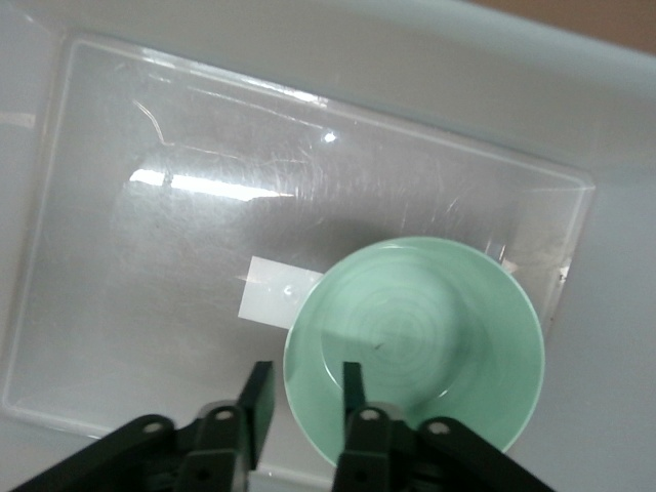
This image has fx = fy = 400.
[request] How far is the bowl near (431,328) from where the picture was taken?
1. 9.0 inches
2. 28.0 inches
3. 5.1 inches
4. 15.9 inches
[reply] 1. 9.0 inches
[request] What's the z-distance of the white sticker near (272,292) from the camera?
1. 8.8 inches
2. 4.0 inches
3. 1.8 inches
[reply] 1. 8.8 inches
[request] how far apart the spot at (520,379) and the spot at (150,32)
1. 9.7 inches
2. 5.2 inches
[reply] 1. 9.7 inches
[request] Along the viewing direction, how far away is the spot at (331,330)?
1. 4.4 inches
2. 8.9 inches
[reply] 2. 8.9 inches
[request] Of the box floor near (155,257) and the spot at (150,32), which is a longer way from the camera?
1. the box floor near (155,257)
2. the spot at (150,32)
[reply] 1. the box floor near (155,257)
[request] Along the viewing direction, how far away is the spot at (520,379)?
1. 3.6 inches
2. 7.6 inches
[reply] 2. 7.6 inches
[request] In this picture, how far from the camera is the spot at (173,90)?
1. 5.9 inches
2. 8.2 inches
[reply] 2. 8.2 inches
